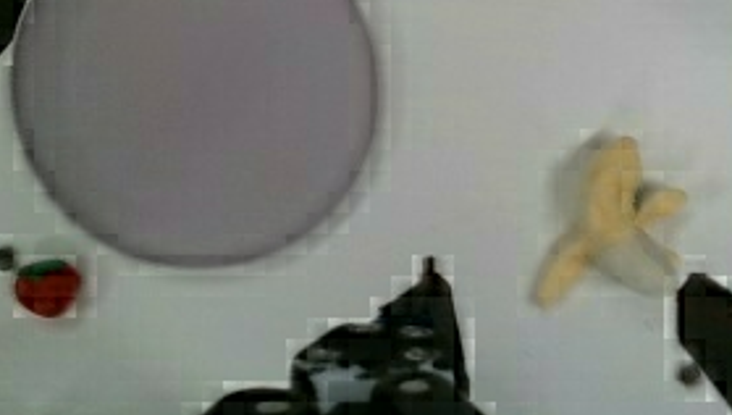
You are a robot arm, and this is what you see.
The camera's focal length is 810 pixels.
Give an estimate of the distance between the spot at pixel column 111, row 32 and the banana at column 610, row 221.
0.356 m

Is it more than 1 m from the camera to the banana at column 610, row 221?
No

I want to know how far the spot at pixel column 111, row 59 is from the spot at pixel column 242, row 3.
0.093 m

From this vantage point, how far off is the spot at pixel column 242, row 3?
0.539 m

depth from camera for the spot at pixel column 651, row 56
0.539 m

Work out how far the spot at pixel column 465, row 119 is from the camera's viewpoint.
0.542 m

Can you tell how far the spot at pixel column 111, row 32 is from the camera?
0.540 m

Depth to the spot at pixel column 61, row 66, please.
0.542 m

